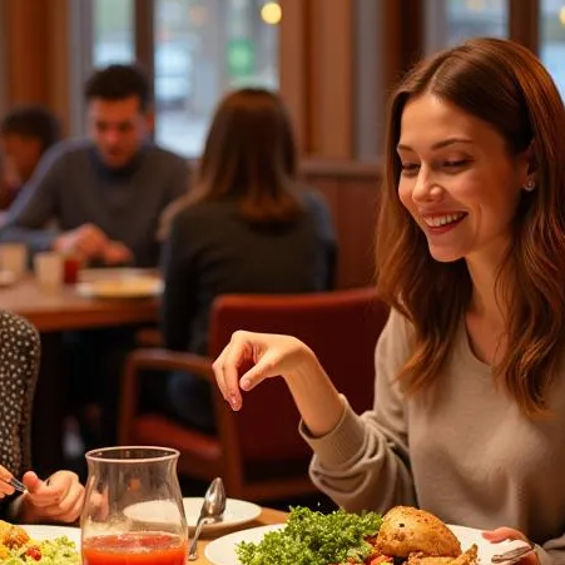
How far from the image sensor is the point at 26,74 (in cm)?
873

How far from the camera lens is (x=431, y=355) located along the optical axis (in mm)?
2737

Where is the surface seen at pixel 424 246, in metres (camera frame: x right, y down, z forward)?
(0.22, -0.06, 2.79)

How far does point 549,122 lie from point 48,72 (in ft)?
20.9

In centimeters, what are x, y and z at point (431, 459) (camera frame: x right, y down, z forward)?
(22, 26, 270)

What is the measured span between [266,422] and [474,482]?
2.06 metres

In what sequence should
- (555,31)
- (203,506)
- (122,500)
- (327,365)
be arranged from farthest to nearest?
(555,31)
(327,365)
(203,506)
(122,500)

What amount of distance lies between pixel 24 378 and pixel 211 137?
2.46 metres

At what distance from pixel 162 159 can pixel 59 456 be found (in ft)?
5.82

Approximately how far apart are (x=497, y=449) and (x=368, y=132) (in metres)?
4.83

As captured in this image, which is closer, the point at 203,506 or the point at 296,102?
the point at 203,506

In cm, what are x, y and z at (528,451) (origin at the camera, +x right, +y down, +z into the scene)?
(35, 24, 256)

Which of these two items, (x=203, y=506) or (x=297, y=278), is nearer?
(x=203, y=506)

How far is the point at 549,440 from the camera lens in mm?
2551

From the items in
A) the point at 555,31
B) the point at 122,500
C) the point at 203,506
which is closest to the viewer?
the point at 122,500

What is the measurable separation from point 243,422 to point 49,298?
3.34 ft

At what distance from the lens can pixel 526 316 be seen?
259 centimetres

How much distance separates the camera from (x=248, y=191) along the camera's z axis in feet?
17.2

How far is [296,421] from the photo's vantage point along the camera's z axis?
467 cm

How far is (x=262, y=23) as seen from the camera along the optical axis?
26.1 feet

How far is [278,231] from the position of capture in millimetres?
5221

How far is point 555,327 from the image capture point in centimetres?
257
